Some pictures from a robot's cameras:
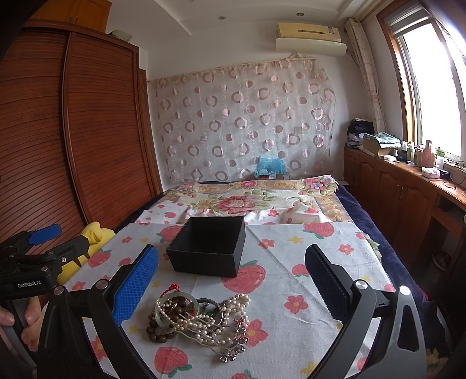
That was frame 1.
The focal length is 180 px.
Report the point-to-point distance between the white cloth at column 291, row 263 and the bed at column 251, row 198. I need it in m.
0.99 m

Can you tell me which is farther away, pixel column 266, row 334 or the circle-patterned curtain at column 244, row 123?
the circle-patterned curtain at column 244, row 123

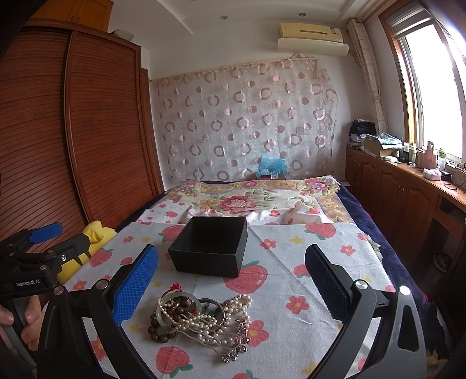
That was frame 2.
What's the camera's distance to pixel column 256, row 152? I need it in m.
2.11 m

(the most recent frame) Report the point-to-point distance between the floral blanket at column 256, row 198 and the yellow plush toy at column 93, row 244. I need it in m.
1.05 m

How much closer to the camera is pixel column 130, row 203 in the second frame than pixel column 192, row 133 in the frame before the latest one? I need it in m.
0.99 m

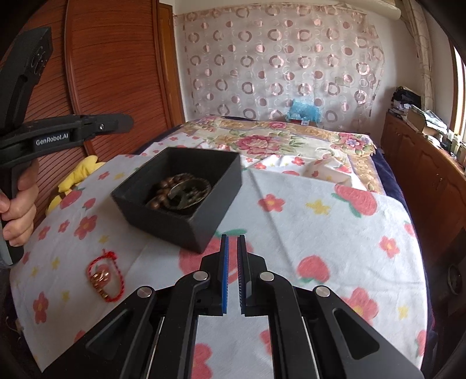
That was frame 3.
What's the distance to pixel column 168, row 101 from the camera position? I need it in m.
1.18 m

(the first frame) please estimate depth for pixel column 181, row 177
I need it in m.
2.36 m

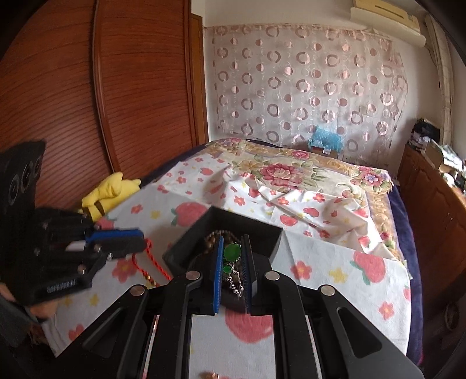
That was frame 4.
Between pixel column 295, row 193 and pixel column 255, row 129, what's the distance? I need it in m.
1.42 m

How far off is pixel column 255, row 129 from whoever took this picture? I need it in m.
2.03 m

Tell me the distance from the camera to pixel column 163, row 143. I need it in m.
1.08 m

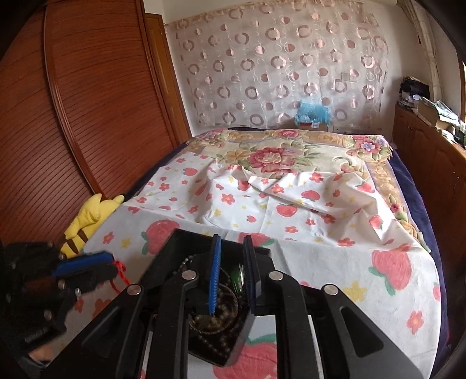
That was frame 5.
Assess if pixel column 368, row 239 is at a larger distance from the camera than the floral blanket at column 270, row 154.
no

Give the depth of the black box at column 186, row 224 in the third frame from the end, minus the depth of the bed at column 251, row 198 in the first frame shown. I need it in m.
-1.14 m

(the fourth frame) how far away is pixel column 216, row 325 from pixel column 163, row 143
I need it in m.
1.12 m

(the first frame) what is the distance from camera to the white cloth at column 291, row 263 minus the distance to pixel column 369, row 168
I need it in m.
-1.03 m

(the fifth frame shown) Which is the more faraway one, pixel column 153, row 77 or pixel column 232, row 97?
pixel column 232, row 97

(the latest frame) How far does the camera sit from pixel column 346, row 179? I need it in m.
0.61 m

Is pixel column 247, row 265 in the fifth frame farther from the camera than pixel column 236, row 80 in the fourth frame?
no

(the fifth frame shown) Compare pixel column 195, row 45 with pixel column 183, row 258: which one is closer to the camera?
pixel column 183, row 258

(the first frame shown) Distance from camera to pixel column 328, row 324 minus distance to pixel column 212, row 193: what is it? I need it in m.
-1.27 m

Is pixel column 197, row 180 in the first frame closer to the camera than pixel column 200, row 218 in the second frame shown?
no

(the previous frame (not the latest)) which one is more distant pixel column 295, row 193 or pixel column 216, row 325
pixel column 295, row 193

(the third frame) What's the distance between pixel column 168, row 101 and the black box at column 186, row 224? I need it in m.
1.36 m

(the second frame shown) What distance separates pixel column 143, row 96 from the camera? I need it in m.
1.19 m

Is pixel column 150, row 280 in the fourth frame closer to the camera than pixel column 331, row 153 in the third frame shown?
yes

